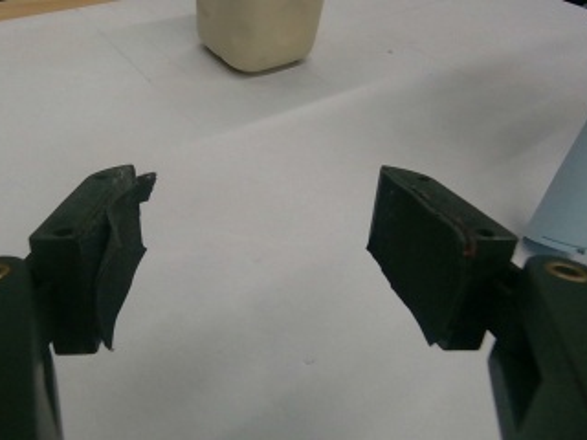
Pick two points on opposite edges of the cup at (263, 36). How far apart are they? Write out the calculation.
Physical size ≈ 9.1 cm
Edge pixels: (200, 36), (314, 36)
Size in pixels = 314 − 200 = 114 px
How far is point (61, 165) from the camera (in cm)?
23.5
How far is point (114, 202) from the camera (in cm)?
9.0
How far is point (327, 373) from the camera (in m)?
0.165
